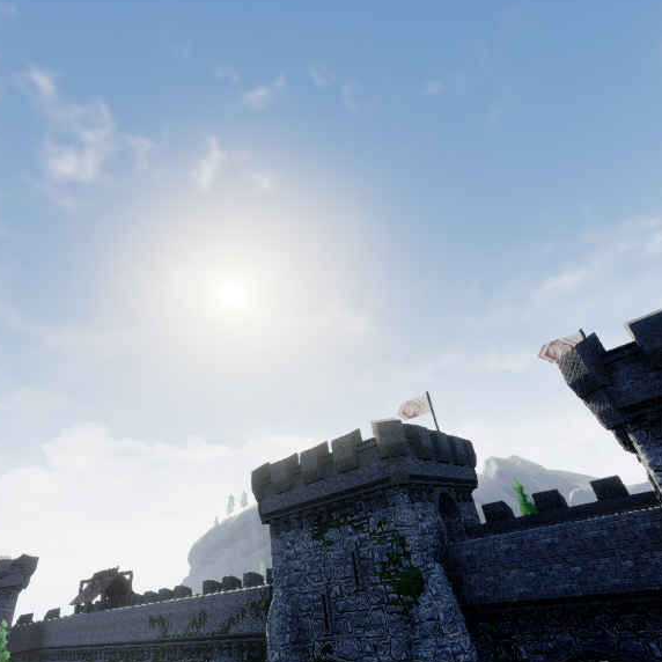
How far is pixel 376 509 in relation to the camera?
62.0 ft

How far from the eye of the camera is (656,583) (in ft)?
44.8

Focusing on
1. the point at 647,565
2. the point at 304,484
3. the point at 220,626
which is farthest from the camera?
the point at 220,626

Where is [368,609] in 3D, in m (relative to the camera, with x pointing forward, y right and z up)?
(17.49, 1.83, -13.46)

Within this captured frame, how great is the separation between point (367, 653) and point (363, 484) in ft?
23.9

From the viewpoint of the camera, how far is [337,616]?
18369mm

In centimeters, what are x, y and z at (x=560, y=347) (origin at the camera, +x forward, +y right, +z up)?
(2372, 1488, -123)

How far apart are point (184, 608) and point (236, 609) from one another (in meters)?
6.60

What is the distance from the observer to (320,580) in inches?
774

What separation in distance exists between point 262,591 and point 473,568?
49.9 feet

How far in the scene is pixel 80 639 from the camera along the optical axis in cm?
3786

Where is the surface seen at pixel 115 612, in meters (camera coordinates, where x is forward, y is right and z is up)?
(35.44, -20.74, -27.35)

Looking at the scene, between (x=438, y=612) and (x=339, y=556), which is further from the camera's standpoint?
(x=339, y=556)

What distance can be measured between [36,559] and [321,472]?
46338mm

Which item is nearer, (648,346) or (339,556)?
(648,346)

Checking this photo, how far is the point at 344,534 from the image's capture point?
19.6 m

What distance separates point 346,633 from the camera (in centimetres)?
1778

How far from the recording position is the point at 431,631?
15.4 metres

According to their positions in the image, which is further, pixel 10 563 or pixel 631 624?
pixel 10 563

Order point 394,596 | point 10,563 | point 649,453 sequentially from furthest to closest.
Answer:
point 10,563 > point 394,596 > point 649,453

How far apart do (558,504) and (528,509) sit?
721cm

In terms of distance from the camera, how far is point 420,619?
15837 millimetres

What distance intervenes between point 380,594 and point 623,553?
34.3 ft
